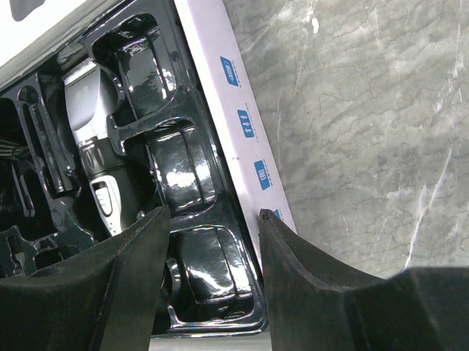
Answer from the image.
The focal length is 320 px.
Give the distance from the end effector fingertips to the box at 4,106.
1: 48.8 centimeters 2: 12.3 centimeters 3: 19.5 centimeters 4: 30.8 centimeters
3
